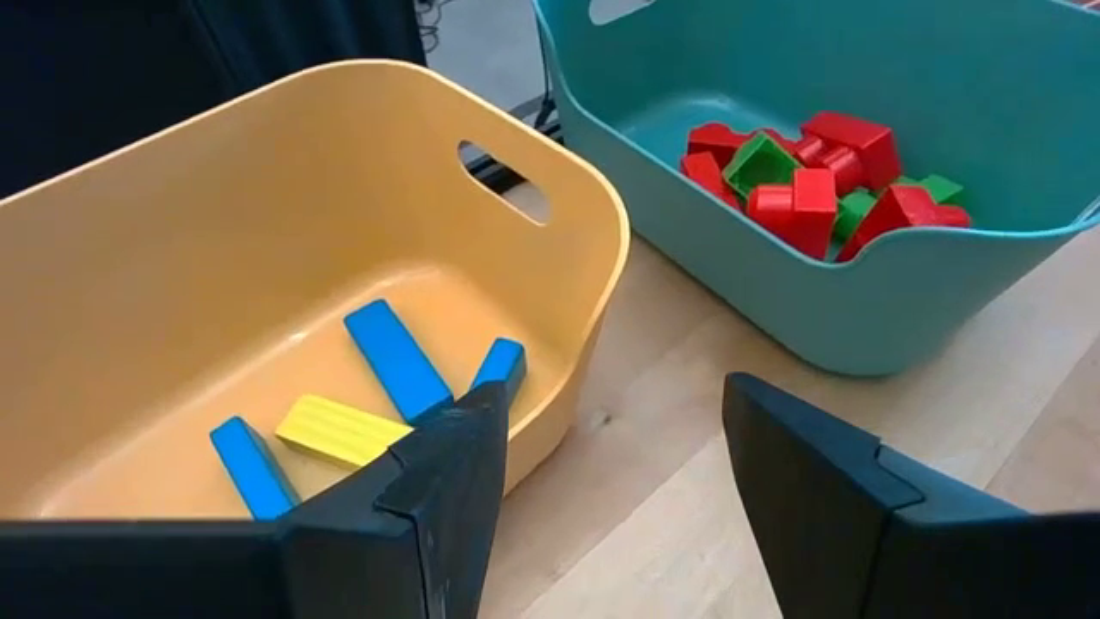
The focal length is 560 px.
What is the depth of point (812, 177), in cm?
27.3
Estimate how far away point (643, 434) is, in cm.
26.0
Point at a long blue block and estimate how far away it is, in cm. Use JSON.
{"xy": [415, 386], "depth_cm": 26.3}
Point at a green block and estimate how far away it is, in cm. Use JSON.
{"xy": [762, 165], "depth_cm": 30.5}
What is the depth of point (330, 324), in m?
0.304
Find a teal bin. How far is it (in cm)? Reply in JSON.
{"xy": [971, 71], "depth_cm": 29.6}
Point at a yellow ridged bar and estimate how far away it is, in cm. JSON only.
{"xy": [327, 429], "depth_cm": 25.6}
